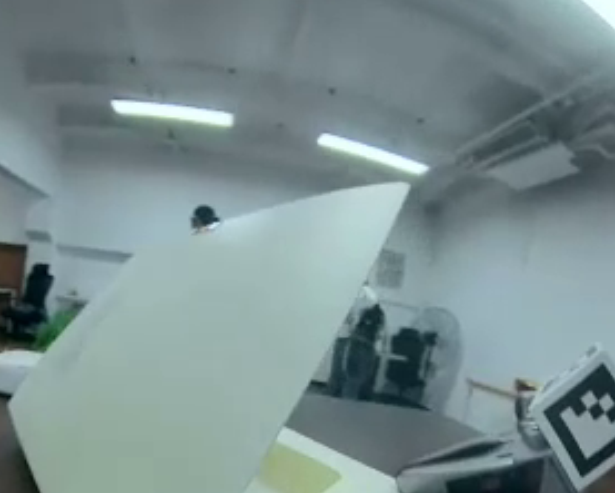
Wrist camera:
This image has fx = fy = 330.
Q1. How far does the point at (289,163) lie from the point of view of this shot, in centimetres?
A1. ~493.0 cm.

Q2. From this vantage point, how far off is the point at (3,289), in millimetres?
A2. ~3388 mm.

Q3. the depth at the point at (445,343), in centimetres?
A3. ~441.7 cm.

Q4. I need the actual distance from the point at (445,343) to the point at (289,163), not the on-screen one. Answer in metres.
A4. ~3.177 m.

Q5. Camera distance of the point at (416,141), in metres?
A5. ~4.204 m.

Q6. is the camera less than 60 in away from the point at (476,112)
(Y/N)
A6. N.

